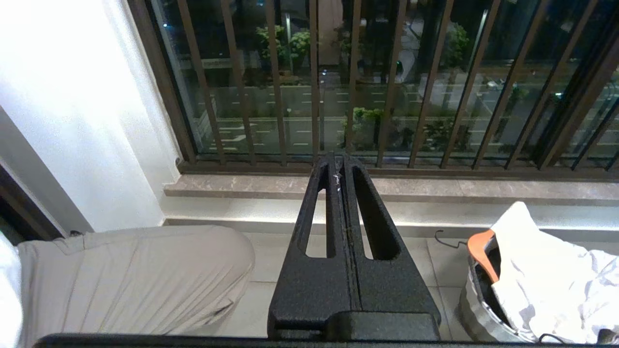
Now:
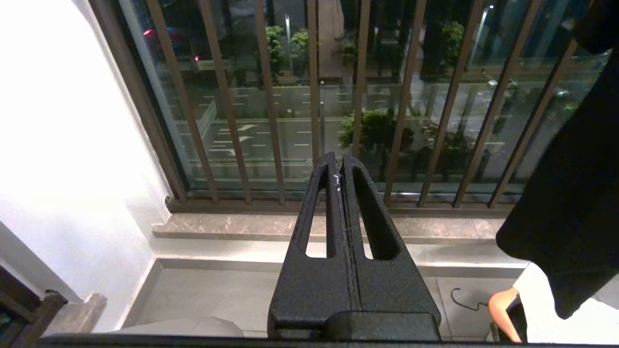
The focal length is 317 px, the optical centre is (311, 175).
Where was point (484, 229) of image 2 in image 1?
[469, 189]
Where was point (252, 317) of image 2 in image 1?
[255, 270]
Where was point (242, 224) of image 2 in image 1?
[246, 183]
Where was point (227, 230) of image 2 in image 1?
[232, 188]
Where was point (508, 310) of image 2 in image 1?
[486, 250]
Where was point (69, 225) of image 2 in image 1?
[92, 173]
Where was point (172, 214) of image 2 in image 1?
[182, 175]
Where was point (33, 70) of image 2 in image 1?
[66, 28]
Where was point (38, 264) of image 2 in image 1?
[66, 205]
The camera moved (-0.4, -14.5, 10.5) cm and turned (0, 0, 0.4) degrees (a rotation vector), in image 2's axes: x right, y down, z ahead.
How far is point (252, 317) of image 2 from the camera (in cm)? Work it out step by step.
Same point in image 1: (255, 270)
Lens distortion: small
Without the rotation = (255, 270) rotated by (0, 0, -0.4) degrees = (256, 270)
Parallax in y = 270 - 317 = -47 px
Pixels from centre = 270 - 175 = 95 px
Depth = (focal length * move down - pixels from centre * move ahead) / parallax = (317 * (-14.5) - 95 * 10.5) / (-47) = (-4596.5 - 997.5) / (-47) = -5594 / (-47) = 119.0 cm
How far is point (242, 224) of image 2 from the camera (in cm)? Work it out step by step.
Same point in image 1: (246, 183)
Lens distortion: small
Without the rotation = (246, 183) rotated by (0, 0, -0.4) degrees = (246, 183)
Parallax in y = 183 - 224 = -41 px
Pixels from centre = 183 - 175 = 8 px
Depth = (focal length * move down - pixels from centre * move ahead) / parallax = (317 * (-14.5) - 8 * 10.5) / (-41) = (-4596.5 - 84) / (-41) = -4680.5 / (-41) = 114.2 cm
